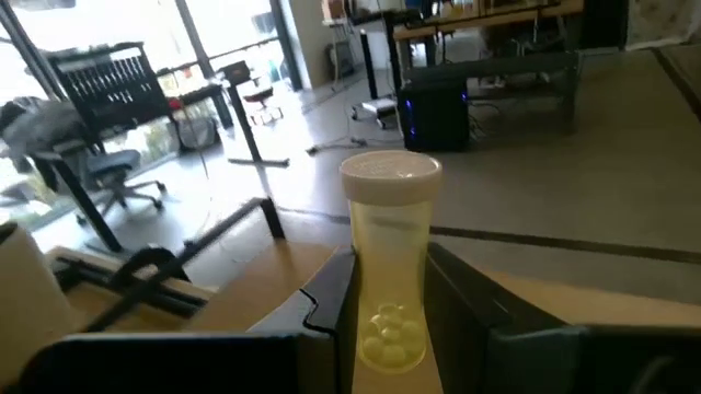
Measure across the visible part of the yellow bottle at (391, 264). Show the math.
Real size ≈ 6.4 cm
Opposite edges: (391, 150), (391, 373)
Size in the image = 373 - 150 = 223 px
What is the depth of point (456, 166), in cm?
245.4
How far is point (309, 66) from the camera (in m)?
5.02
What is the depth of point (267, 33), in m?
4.73
